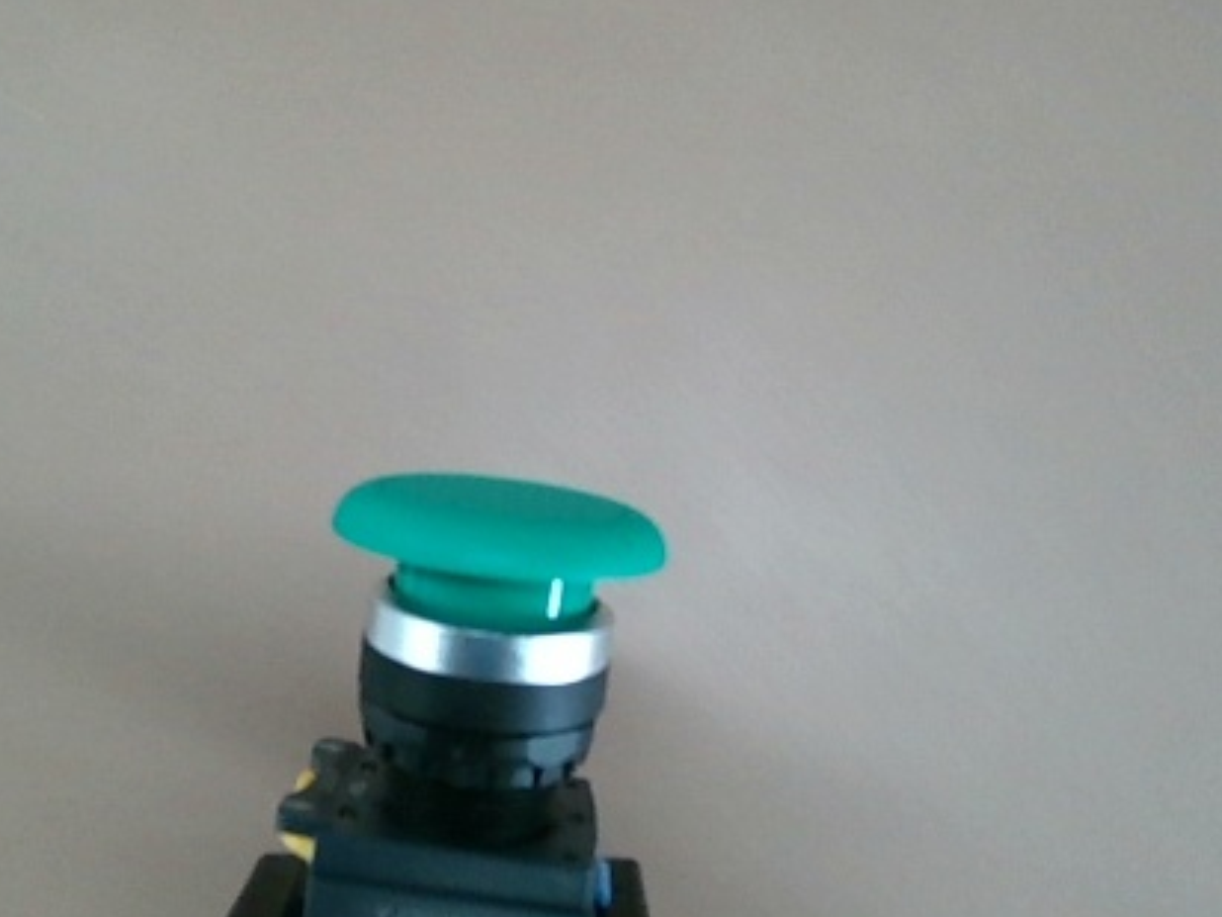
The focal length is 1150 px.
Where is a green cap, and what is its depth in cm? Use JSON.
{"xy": [505, 556], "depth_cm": 12.3}
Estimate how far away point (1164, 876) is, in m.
0.315
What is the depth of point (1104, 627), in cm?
31.9
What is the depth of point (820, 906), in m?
0.320
